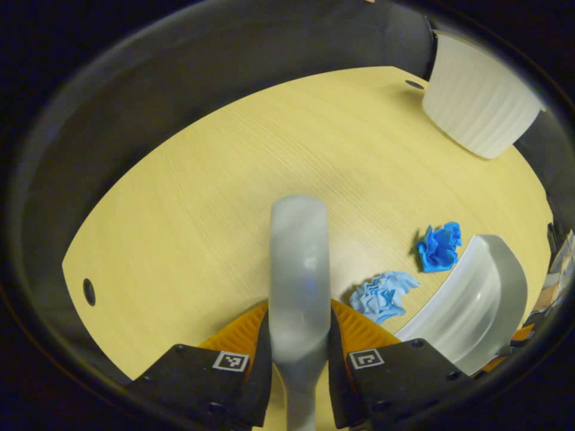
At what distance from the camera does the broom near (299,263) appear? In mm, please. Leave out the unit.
113
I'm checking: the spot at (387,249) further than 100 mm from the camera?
Yes
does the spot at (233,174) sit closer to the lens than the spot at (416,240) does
No
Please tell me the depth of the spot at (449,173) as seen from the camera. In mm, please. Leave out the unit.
188
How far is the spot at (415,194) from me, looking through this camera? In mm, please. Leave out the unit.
183
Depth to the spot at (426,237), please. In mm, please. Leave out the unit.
151
